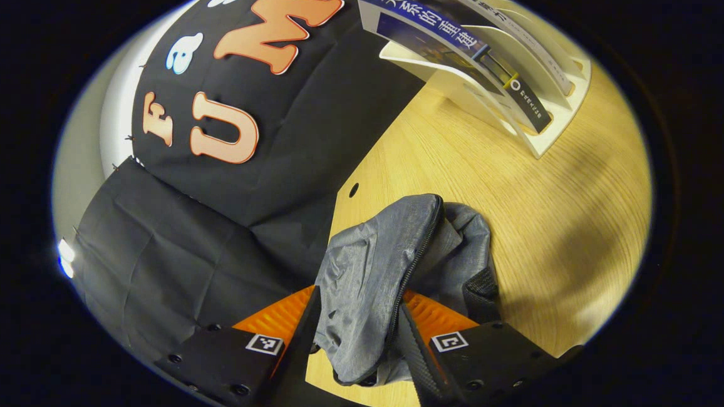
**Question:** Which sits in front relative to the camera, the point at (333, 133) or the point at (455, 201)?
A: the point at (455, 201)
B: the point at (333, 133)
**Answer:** A

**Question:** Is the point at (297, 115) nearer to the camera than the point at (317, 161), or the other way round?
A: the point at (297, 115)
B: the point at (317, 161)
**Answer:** A

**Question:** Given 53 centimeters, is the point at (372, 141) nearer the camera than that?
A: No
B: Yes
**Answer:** A

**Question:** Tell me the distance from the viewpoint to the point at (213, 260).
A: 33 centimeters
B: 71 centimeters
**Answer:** B

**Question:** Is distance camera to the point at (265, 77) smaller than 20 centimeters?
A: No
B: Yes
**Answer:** A

